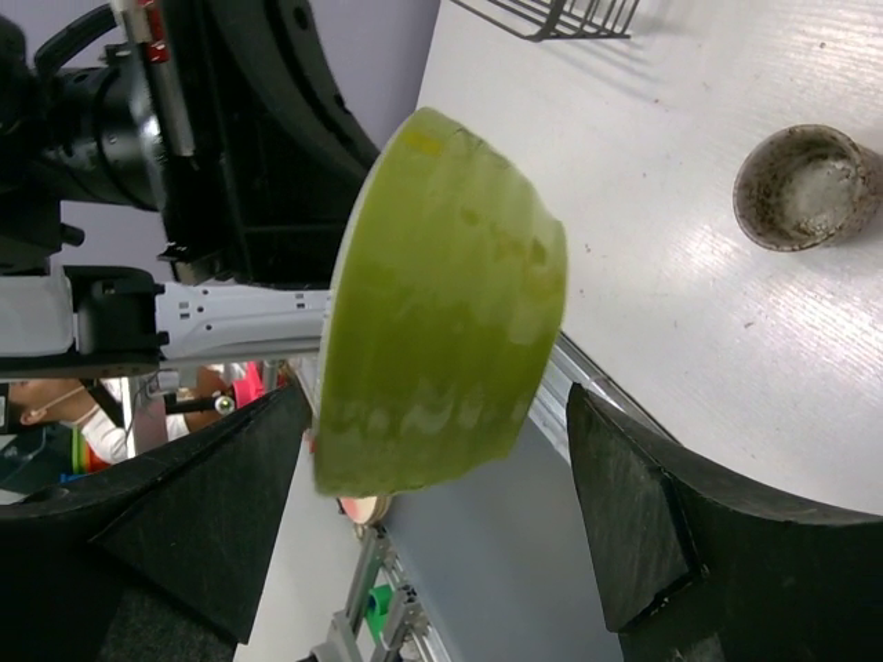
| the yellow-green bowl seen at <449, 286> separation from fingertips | 4.7 cm |
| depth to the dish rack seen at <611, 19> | 46.1 cm |
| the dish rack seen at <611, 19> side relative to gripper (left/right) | Right |
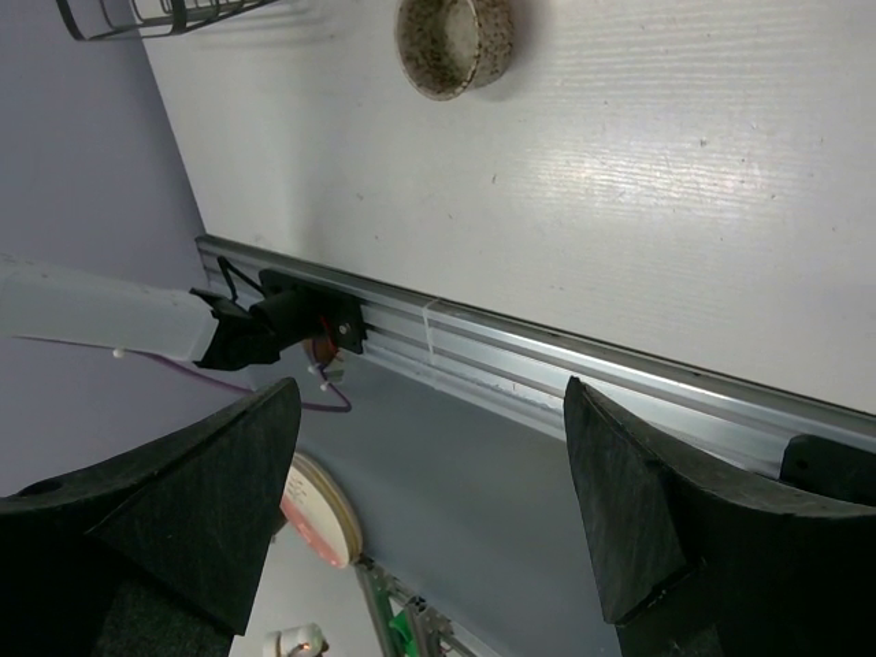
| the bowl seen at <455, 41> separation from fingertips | 29.1 cm |
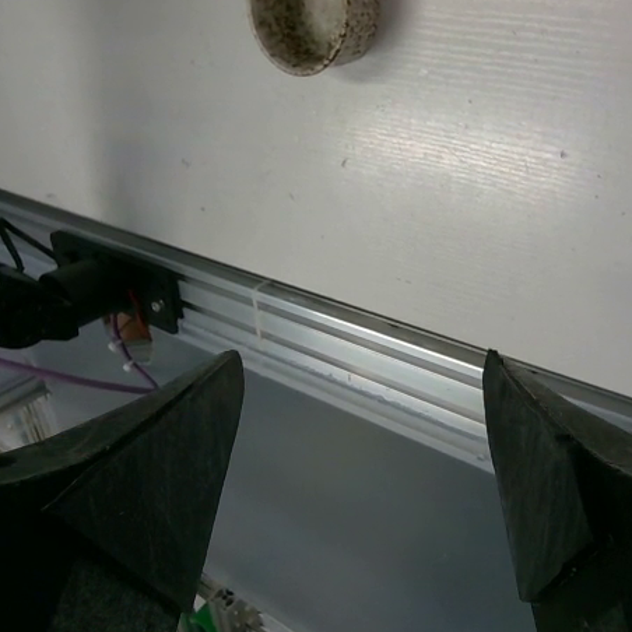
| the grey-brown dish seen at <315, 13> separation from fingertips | 27.0 cm |
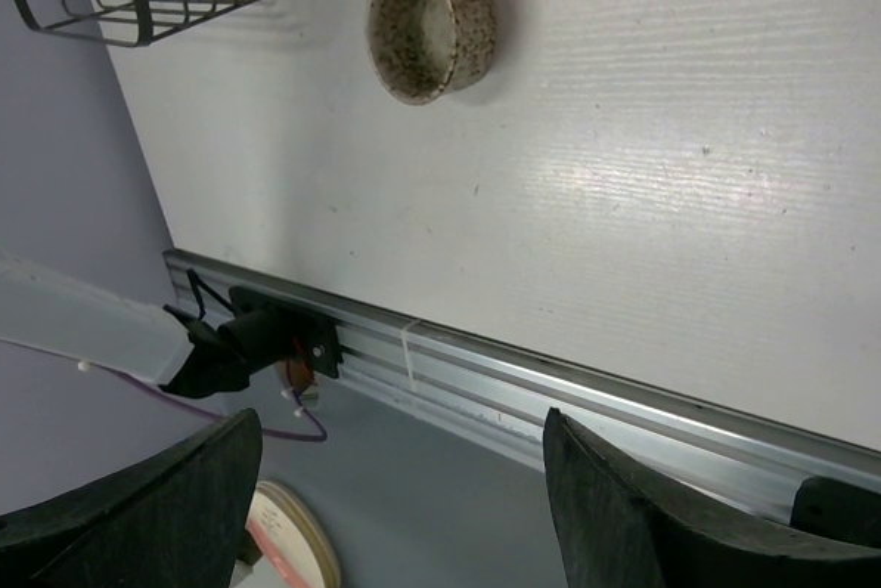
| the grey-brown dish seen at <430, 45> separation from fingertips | 28.6 cm |
